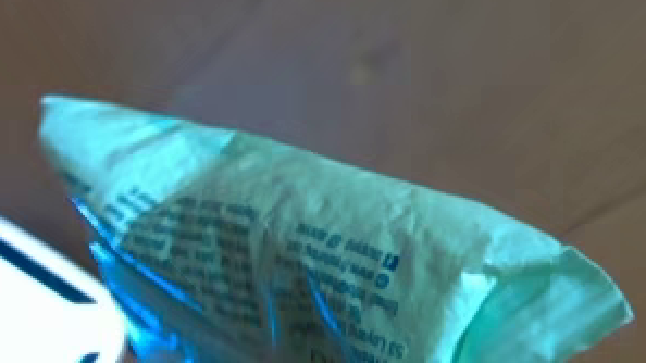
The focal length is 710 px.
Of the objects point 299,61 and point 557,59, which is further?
point 299,61

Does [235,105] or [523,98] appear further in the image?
[235,105]

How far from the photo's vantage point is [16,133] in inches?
13.74

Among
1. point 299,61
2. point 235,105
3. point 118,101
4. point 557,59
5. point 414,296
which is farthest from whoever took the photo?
point 118,101

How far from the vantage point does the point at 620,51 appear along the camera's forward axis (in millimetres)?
225

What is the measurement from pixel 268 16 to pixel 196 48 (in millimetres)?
36

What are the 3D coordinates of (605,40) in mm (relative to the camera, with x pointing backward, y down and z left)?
(-225, -47, -94)

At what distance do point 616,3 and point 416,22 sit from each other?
0.222ft

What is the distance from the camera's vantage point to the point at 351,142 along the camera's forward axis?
11.16 inches

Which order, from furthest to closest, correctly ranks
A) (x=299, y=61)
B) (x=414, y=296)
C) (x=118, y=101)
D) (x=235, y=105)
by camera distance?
(x=118, y=101) → (x=235, y=105) → (x=299, y=61) → (x=414, y=296)

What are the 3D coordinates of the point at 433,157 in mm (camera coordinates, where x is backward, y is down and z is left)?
(-273, -9, -44)

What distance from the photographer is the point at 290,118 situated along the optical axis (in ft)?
0.944

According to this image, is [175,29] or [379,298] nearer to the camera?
[379,298]

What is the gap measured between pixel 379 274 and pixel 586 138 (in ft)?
0.586

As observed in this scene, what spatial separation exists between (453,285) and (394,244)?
1.1 cm

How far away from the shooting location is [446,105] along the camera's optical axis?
0.851 ft

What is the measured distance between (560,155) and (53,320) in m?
0.202

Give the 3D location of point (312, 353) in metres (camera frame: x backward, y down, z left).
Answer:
(-0.101, 0.025, 0.001)

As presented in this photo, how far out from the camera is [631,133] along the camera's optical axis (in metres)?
0.237

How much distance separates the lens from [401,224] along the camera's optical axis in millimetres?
96

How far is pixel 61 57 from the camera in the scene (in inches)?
12.43

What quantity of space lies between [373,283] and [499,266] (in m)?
0.017

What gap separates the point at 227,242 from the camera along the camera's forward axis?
4.36 inches
